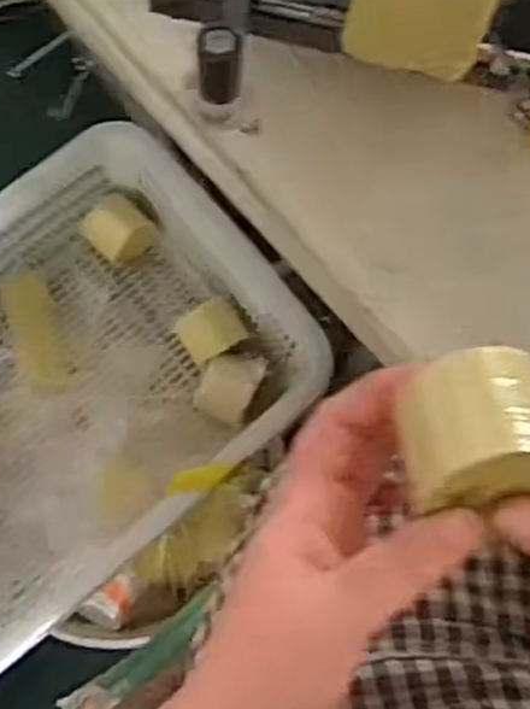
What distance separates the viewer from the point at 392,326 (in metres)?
0.471

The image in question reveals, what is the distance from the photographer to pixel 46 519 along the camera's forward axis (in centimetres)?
80.6

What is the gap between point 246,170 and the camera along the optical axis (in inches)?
19.30

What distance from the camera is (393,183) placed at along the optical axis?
48.3 centimetres

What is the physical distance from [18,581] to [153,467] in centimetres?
15.1

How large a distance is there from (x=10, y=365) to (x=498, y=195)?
50.9 cm

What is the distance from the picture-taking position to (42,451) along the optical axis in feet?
2.668

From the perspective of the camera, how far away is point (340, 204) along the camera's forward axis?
478 mm

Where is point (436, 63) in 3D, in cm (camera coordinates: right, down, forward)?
(8.0, -13.7, 39.9)

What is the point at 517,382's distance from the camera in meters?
0.313

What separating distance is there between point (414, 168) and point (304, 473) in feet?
0.757

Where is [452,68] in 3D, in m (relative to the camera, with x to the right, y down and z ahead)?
(0.087, -0.135, 0.400)

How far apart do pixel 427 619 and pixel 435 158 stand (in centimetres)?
25.0

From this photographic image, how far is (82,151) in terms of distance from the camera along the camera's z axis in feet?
2.553

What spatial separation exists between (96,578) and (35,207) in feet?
1.054

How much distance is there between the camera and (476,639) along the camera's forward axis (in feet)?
1.630

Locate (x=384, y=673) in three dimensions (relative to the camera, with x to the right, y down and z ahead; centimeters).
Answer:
(5.9, 15.7, 47.1)
